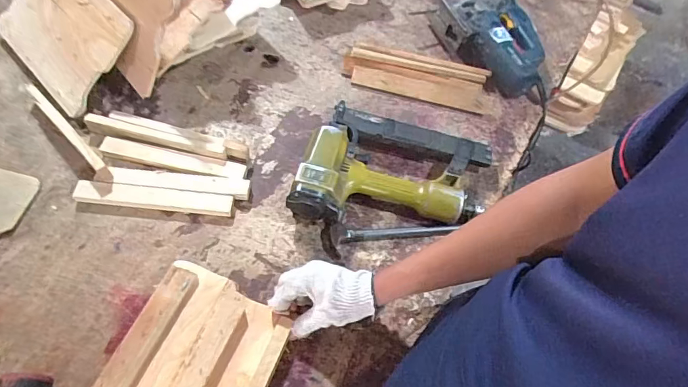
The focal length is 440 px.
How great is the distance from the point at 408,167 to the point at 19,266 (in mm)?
585

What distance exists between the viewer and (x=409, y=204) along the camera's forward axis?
665mm

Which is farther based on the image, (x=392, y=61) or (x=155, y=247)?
(x=392, y=61)

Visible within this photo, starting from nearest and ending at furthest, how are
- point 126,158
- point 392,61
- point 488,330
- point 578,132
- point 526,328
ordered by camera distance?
point 526,328 < point 488,330 < point 126,158 < point 392,61 < point 578,132

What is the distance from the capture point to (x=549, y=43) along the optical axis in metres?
0.881

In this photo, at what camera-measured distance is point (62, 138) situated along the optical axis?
2.286 feet

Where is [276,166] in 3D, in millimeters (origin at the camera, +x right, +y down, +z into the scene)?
(-110, -43, 724)

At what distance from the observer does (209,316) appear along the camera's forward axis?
1.888 feet

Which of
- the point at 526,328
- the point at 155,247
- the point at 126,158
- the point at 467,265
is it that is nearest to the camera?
the point at 526,328

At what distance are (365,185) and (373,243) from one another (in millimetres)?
88

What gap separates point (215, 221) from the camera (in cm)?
66.1

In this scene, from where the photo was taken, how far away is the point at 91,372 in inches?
21.35

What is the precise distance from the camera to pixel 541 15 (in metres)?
0.917

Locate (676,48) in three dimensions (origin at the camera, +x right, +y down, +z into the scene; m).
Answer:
(1.418, -0.620, 1.888)

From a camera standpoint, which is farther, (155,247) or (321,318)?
(155,247)

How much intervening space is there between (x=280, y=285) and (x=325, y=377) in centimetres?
12.9

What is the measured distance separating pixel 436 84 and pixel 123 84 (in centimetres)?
55.2

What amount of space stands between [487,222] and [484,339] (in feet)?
0.472

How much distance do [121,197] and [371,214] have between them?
37.6 centimetres

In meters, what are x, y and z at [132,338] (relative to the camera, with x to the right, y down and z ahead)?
(-0.260, 0.179, 0.546)

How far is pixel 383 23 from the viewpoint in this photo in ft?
3.006

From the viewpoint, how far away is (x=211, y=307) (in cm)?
58.0

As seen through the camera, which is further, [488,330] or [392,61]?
[392,61]
